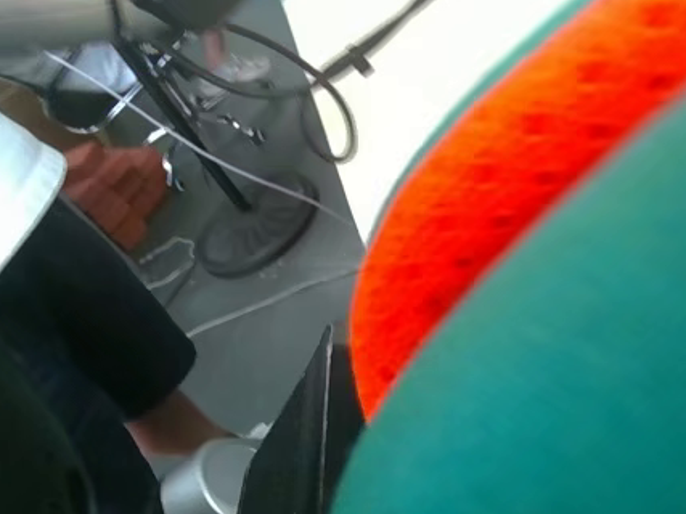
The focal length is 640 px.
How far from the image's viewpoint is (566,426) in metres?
0.050

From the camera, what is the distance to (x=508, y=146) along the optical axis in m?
0.065

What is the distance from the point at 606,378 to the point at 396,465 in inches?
0.79

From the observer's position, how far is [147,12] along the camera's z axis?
319 millimetres

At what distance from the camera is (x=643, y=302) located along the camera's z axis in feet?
0.164

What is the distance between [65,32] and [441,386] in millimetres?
316

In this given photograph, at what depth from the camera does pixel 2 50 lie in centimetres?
30.4

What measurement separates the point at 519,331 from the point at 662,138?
2.0cm

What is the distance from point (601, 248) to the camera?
0.052m

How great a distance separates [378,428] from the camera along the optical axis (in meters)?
0.062

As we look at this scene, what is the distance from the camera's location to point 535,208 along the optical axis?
6.5 centimetres

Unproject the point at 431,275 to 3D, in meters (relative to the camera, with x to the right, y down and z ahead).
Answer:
(0.009, 0.002, 0.067)

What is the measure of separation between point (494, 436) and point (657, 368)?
0.047ft

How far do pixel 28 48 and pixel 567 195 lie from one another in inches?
12.58

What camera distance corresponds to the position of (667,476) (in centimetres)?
5.0

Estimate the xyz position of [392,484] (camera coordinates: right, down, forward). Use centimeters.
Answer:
(0.5, 2.1, 5.6)

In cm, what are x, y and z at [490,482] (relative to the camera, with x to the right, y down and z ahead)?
(1.2, 1.9, 5.1)
